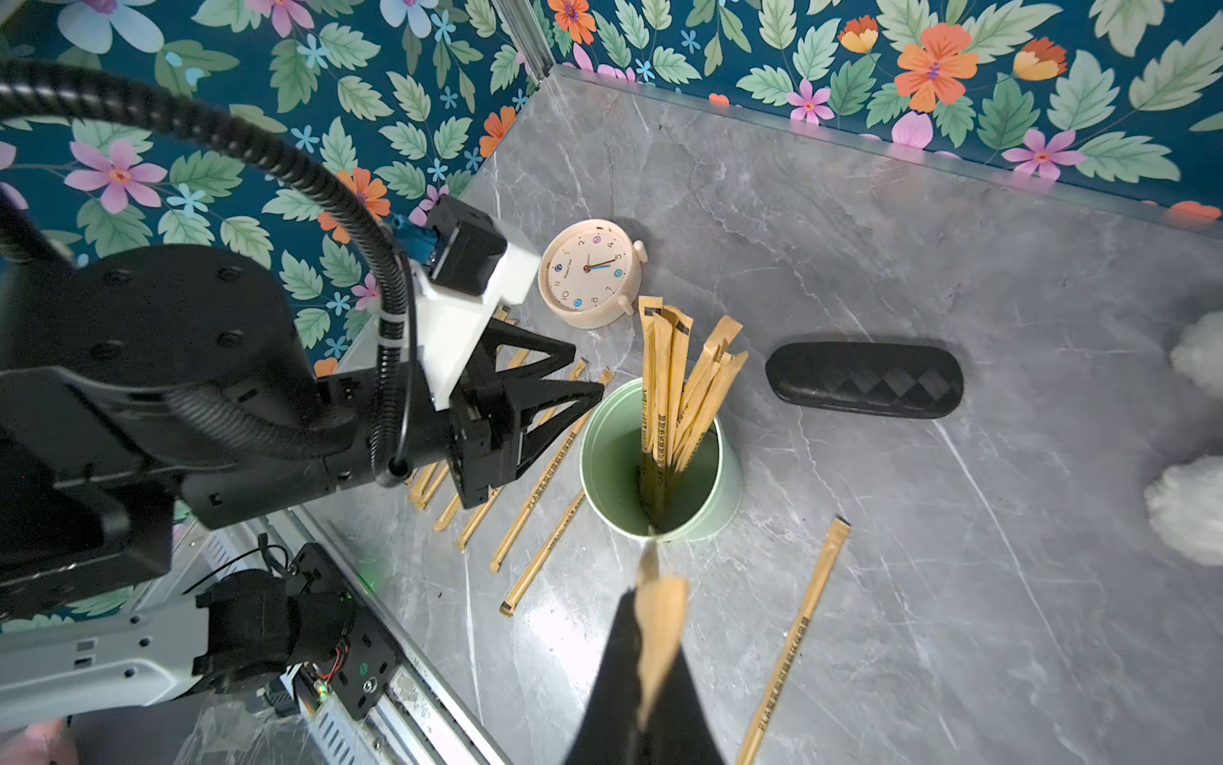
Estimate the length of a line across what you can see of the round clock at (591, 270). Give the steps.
True size ≈ 13.4 cm
Opposite edges: (576, 326), (605, 220)
Size in pixels = √((605 − 576)² + (326 − 220)²) = 110 px
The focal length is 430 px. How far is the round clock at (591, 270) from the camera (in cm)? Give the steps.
Distance from the camera = focal length × true size ÷ size in pixels = 430 × 13.4 ÷ 110 = 52.4 cm
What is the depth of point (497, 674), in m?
0.429
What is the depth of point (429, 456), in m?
0.228
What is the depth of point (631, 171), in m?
0.599
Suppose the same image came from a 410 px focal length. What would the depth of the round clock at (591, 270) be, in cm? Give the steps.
Distance from the camera = focal length × true size ÷ size in pixels = 410 × 13.4 ÷ 110 = 49.9 cm
